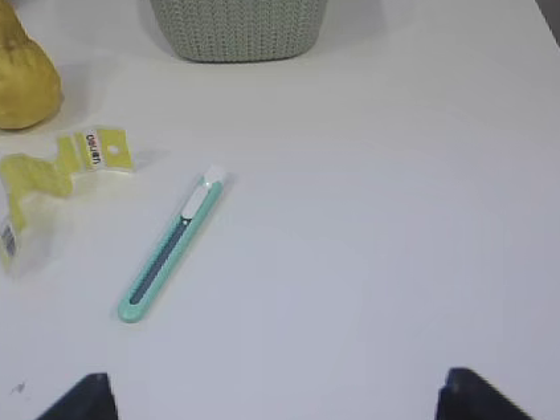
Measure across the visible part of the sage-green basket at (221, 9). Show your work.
Physical size ≈ 12.8 cm
Edge pixels: (154, 11), (323, 11)
Apparent size = 323 - 154 = 169 px
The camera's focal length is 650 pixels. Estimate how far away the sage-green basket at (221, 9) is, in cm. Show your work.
Depth = focal length · physical size / apparent size = 650 · 12.8 / 169 = 49.2 cm
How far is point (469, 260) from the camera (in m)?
0.408
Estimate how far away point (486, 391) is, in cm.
10.7
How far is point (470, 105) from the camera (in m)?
0.497
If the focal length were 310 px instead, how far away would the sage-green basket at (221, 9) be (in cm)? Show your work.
Depth = focal length · physical size / apparent size = 310 · 12.8 / 169 = 23.5 cm
